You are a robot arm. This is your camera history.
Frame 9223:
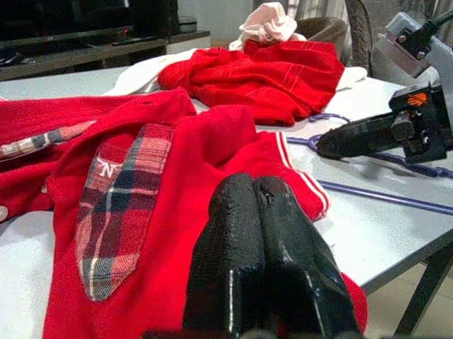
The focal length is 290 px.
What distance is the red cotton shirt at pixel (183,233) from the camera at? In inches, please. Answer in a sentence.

The red cotton shirt at pixel (183,233) sits 6.5 in from the camera.

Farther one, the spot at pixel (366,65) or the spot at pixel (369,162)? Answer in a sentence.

Of the spot at pixel (366,65) and the spot at pixel (369,162), the one sitting further away is the spot at pixel (366,65).

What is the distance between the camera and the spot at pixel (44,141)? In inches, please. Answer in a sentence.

The z-distance from the camera to the spot at pixel (44,141) is 9.0 in.

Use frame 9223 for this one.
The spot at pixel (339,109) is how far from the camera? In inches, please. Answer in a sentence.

The scene depth at the spot at pixel (339,109) is 16.4 in.

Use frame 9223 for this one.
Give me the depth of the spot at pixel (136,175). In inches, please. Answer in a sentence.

Judging by eye, the spot at pixel (136,175) is 6.3 in from the camera.

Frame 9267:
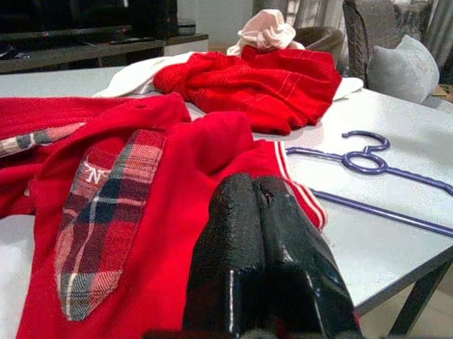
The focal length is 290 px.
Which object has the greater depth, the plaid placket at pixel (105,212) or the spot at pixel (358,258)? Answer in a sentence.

Of the two, the plaid placket at pixel (105,212) and the spot at pixel (358,258), the farther is the spot at pixel (358,258).

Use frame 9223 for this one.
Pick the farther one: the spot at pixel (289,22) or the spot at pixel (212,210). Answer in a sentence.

Given the spot at pixel (289,22) and the spot at pixel (212,210), the farther one from the lens is the spot at pixel (289,22).

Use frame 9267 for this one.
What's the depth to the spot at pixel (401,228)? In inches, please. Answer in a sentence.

The z-distance from the camera to the spot at pixel (401,228) is 8.7 in.

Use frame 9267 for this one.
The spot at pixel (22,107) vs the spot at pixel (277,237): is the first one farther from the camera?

Yes

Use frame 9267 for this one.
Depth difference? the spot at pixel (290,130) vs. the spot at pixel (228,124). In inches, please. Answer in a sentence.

Behind the spot at pixel (228,124), at a greater camera distance, sits the spot at pixel (290,130), by 3.9 in.

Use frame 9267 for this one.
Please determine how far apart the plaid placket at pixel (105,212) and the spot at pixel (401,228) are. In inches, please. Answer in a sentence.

The real-world distance between the plaid placket at pixel (105,212) and the spot at pixel (401,228) is approximately 8.3 in.

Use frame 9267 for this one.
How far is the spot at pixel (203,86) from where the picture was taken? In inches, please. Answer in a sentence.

The spot at pixel (203,86) is at a depth of 17.1 in.

